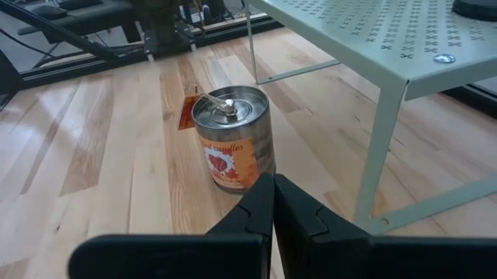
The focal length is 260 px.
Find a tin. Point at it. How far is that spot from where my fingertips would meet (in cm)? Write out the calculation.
Where the fingertips would meet: at (274, 184), depth ≈ 10.9 cm
Tin: at (232, 139), depth ≈ 22.3 cm
Ahead = object depth − fingertip depth = 22.3 − 10.9 = 11.4 cm
Right of the fingertips ≈ -2.5 cm
Down from the fingertips ≈ -2.0 cm
Distance = √(ahead² + right² + down²) = √(11.4² + (-2.5)² + (-2.0)²) = 11.8 cm
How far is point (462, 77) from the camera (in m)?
0.13
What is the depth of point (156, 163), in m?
0.33
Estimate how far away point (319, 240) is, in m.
0.05
